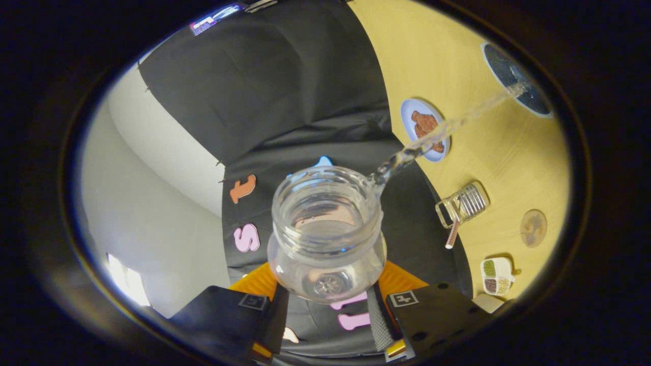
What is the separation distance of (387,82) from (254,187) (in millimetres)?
1187

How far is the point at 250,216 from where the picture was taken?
3.513 feet

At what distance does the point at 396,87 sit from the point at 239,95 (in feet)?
4.590

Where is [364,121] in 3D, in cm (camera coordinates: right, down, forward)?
(20.8, -46.5, 90.9)

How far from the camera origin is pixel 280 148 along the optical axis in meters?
1.241

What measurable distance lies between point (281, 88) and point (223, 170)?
5.213ft

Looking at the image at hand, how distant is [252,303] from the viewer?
0.203ft

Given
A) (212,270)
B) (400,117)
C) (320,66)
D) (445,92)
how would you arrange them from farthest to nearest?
1. (212,270)
2. (320,66)
3. (400,117)
4. (445,92)

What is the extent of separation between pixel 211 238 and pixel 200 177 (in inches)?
56.43

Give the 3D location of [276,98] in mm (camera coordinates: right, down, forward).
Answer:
(-437, -854, 1130)

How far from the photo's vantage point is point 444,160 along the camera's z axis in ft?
1.226

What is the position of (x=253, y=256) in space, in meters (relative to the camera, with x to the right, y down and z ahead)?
(-0.486, 0.484, 0.892)

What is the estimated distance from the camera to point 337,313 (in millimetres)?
550

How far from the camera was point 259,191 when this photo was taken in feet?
3.764

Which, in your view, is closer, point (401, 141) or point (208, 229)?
point (401, 141)

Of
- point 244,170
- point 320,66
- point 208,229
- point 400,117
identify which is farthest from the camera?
point 208,229

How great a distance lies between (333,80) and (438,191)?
3.429 ft

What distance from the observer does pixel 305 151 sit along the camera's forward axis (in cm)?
104.3

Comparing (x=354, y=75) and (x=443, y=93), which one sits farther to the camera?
(x=354, y=75)

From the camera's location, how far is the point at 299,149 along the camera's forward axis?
1.086 metres

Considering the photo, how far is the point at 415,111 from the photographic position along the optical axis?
1.212ft

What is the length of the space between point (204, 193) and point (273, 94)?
2575mm

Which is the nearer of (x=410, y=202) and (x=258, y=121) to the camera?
(x=410, y=202)
